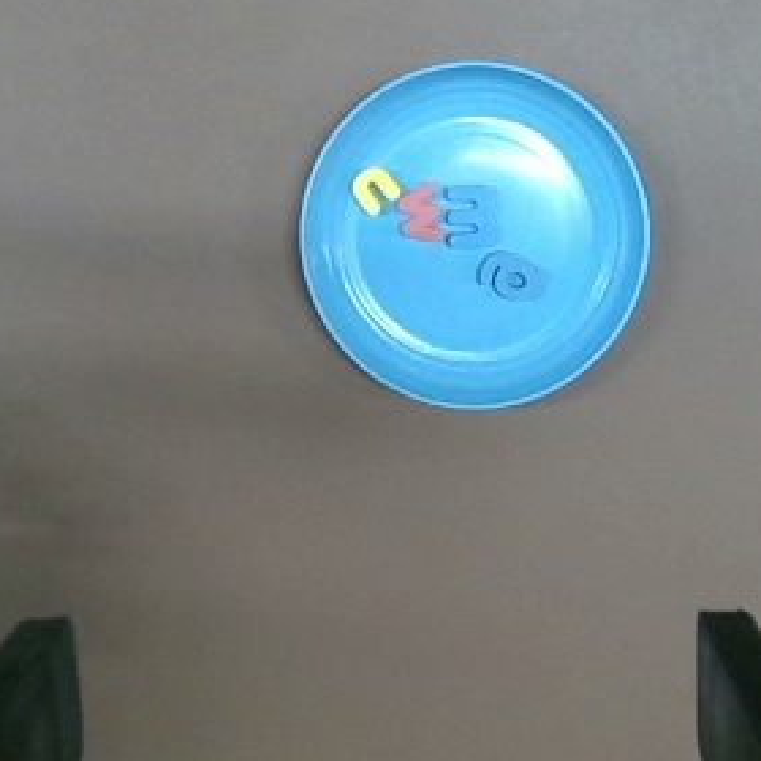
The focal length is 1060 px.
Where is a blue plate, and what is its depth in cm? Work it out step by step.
Pixel: (474, 202)
Edge pixels: (300, 236), (648, 236)
Size in the image = 648 - 300 = 348 px
True size ≈ 19.6 cm
Distance from the camera = focal length × true size / size in the image = 1060 × 19.6 / 348 = 59.7 cm
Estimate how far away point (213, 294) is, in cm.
62.4
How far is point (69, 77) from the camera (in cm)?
61.3
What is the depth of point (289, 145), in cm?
61.3
